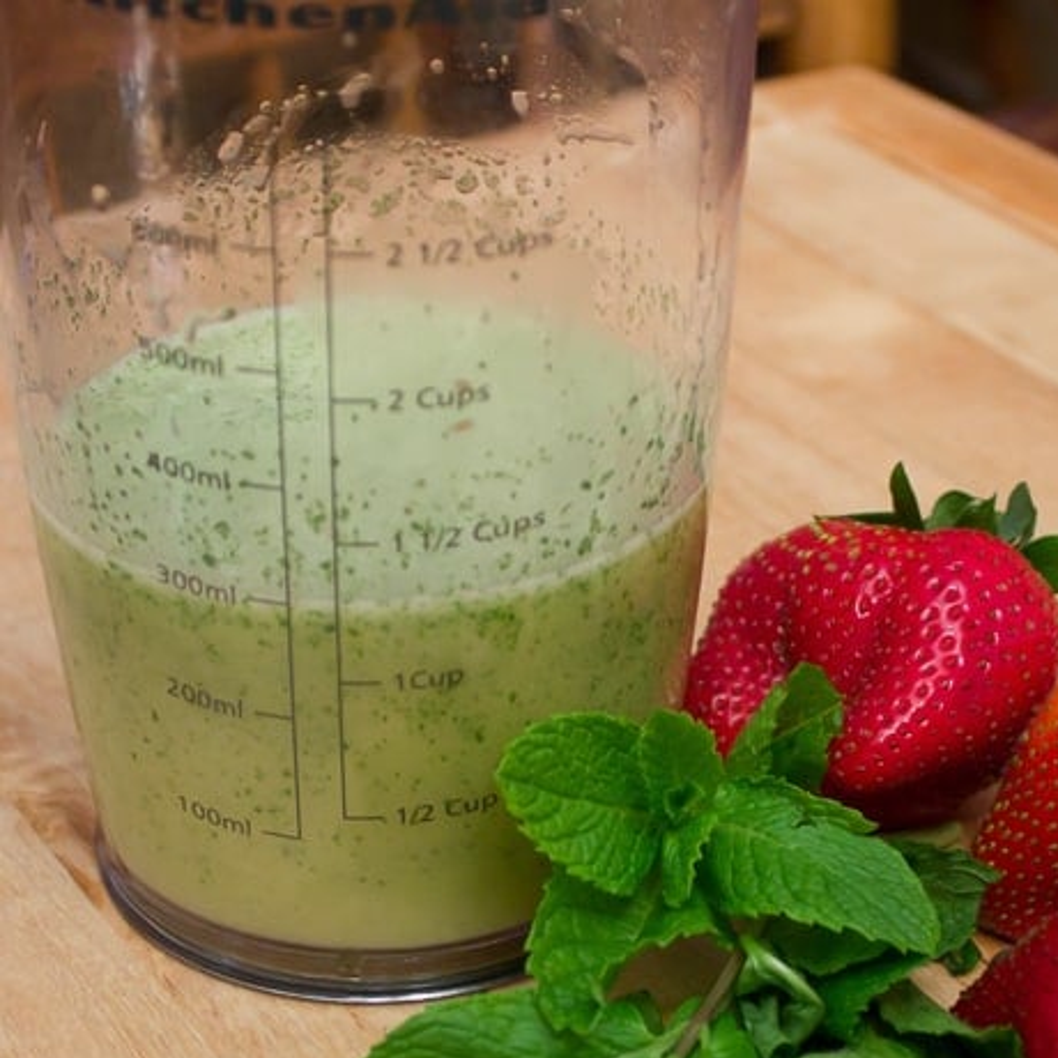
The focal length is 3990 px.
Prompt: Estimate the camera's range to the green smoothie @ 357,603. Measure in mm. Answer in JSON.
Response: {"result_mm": 467}

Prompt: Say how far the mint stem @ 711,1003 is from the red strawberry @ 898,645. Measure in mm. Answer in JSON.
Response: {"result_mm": 57}

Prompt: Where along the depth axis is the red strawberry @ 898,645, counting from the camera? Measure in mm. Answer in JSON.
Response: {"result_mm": 499}

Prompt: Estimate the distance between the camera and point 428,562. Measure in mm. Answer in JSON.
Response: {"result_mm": 466}

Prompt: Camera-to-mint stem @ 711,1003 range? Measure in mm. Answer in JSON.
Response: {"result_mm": 469}

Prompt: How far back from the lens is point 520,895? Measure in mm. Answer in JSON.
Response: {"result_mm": 501}

